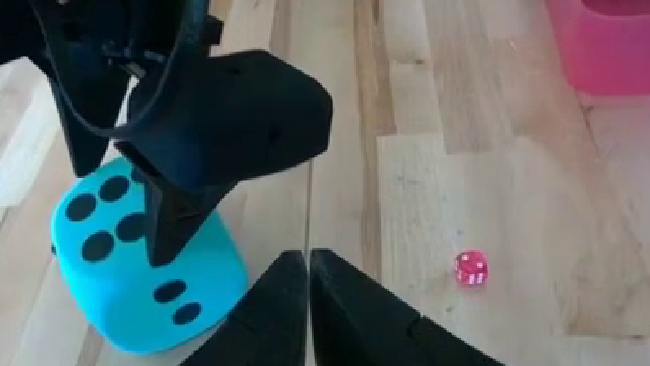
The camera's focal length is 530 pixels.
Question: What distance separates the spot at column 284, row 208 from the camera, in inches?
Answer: From the lens, the spot at column 284, row 208 is about 13.6 in away.

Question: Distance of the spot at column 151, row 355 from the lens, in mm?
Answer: Relative to the camera, the spot at column 151, row 355 sits at a depth of 291 mm.

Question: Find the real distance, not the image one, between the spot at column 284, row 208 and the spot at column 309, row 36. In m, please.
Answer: distance from the spot at column 284, row 208 to the spot at column 309, row 36 is roughly 0.180 m

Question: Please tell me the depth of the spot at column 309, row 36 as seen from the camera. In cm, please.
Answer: The spot at column 309, row 36 is at a depth of 45.6 cm.

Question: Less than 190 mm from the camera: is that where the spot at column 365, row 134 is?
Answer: Nope.

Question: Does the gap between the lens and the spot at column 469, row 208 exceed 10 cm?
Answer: Yep.

